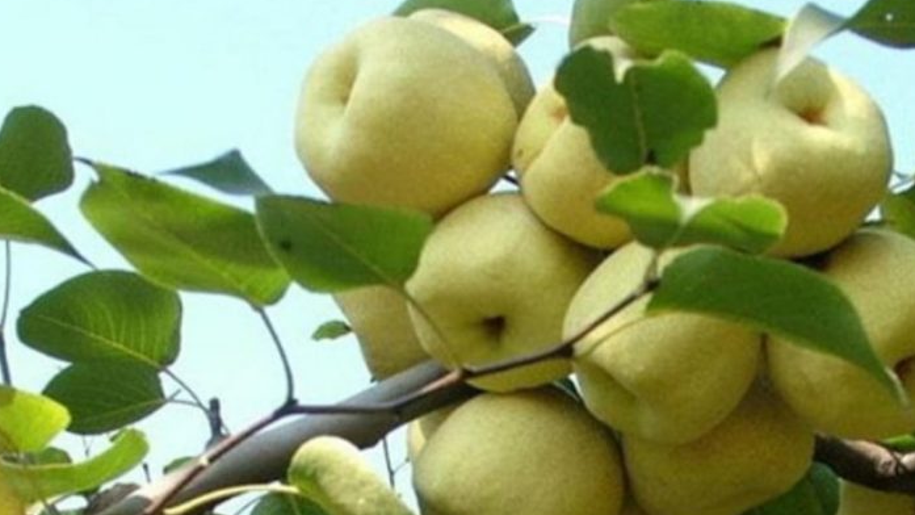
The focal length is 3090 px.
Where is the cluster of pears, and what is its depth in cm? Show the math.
Location: (586, 296)
Edge pixels: (301, 96), (893, 436)
Size in the image = sqrt((893 - 301)**2 + (436 - 96)**2) = 683 px
True size ~ 23.0 cm
Depth = focal length * true size / size in the image = 3090 * 23.0 / 683 = 104.1 cm
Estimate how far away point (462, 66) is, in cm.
107.0
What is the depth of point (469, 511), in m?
1.051
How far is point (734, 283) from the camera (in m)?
0.929
